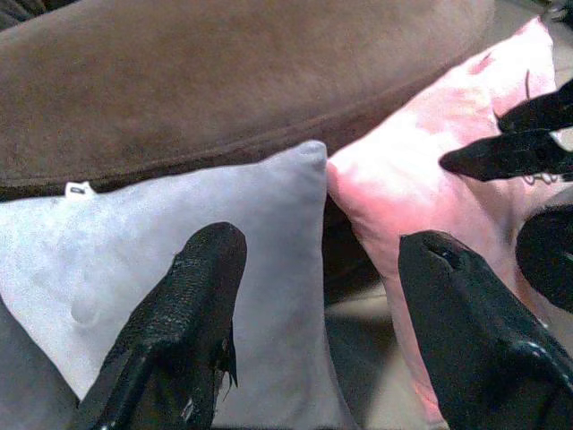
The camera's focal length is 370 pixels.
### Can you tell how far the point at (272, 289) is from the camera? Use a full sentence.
Measured from the camera, the point at (272, 289) is 25 centimetres away.

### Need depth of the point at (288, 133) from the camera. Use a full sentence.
The camera sees the point at (288, 133) at a depth of 30 centimetres.

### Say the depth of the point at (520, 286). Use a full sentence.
Seen from the camera, the point at (520, 286) lies at a depth of 32 centimetres.

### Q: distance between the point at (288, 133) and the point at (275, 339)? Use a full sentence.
The vector from the point at (288, 133) to the point at (275, 339) has a length of 16 centimetres.

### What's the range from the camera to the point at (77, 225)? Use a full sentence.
Seen from the camera, the point at (77, 225) lies at a depth of 24 centimetres.

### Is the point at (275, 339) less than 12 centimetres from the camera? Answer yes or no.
No

